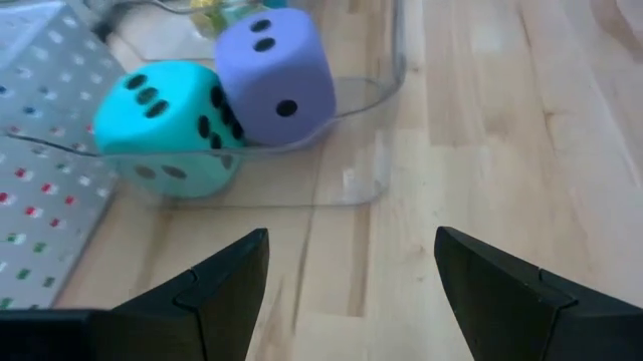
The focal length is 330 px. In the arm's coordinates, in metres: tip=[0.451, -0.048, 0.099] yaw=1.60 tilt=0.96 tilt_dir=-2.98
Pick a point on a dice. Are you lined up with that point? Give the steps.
Dice: at (271, 74)
Where the gripper would land if lowered vertically: (375, 315)
Gap right in the image ~ -0.055 m
Gap up in the image ~ 0.146 m
Image right, in the arm's axes = (cos(yaw), sin(yaw)) = (cos(1.60), sin(1.60)) = (-0.029, 1.000)
Image up, in the arm's axes = (-sin(yaw), cos(yaw)) = (-1.000, -0.029)
Move = gap right * image right + gap up * image up = -0.055 * (-0.029, 1.000) + 0.146 * (-1.000, -0.029) = (-0.144, -0.059) m
Goal = tip + move = (0.451, -0.048) + (-0.144, -0.059) = (0.307, -0.107) m
Distance to move = sqrt((-0.144)**2 + (-0.059)**2) = 0.156 m
Lined up (within 0.02 m)? 0.156 >= 0.02, so no
